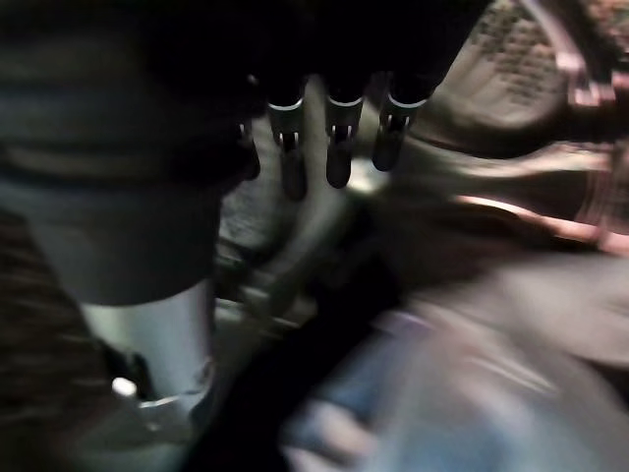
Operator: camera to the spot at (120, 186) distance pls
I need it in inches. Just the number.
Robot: 1.9
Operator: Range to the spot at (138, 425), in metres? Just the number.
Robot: 0.134
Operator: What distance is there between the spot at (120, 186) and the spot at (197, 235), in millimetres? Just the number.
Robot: 16
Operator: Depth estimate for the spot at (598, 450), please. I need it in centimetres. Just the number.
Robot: 10.1
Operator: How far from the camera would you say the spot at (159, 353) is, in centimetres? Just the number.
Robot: 7.2
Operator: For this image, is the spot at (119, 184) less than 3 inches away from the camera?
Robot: yep
